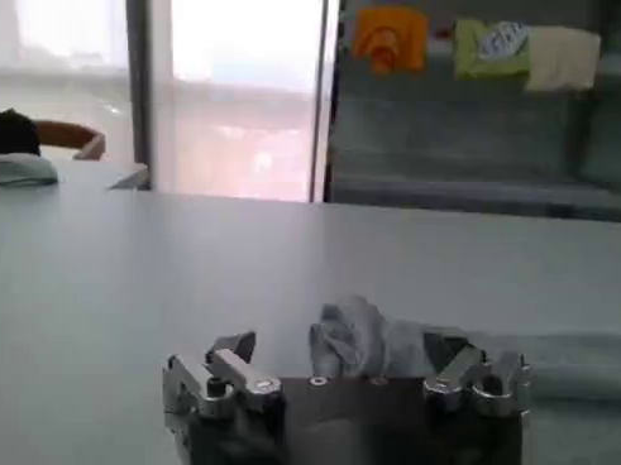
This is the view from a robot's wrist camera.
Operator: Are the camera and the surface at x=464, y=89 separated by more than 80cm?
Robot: Yes.
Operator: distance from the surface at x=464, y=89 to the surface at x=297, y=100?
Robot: 62.0cm.
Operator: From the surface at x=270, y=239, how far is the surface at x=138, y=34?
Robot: 146.9cm.
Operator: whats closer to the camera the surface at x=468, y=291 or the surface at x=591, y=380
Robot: The surface at x=591, y=380.
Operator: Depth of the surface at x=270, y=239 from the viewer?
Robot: 46.9cm.
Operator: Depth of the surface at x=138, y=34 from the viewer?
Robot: 157.3cm.
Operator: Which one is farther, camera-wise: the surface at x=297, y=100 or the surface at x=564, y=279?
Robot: The surface at x=297, y=100.
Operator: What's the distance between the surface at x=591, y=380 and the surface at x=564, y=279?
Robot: 20.0cm.
